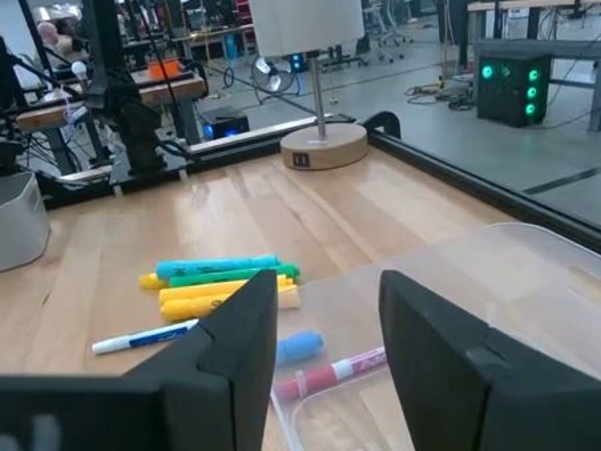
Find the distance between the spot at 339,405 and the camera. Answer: roughly 0.275 m
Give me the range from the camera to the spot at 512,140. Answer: roughly 3.007 m
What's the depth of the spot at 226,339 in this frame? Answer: roughly 0.071 m
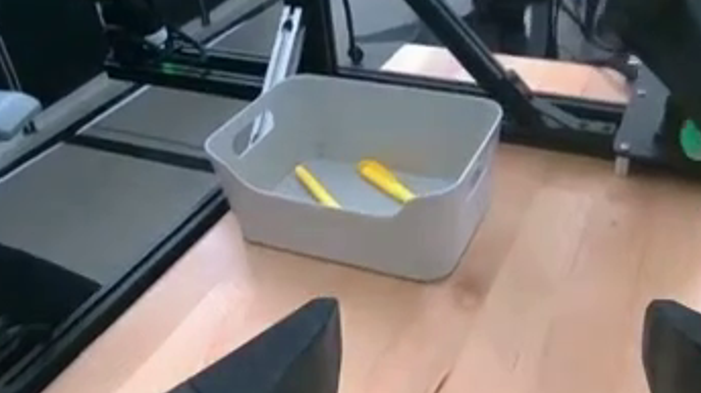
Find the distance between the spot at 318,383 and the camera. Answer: roughly 0.096 m
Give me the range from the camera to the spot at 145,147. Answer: roughly 2.578 m
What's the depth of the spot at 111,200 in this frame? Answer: roughly 2.282 m
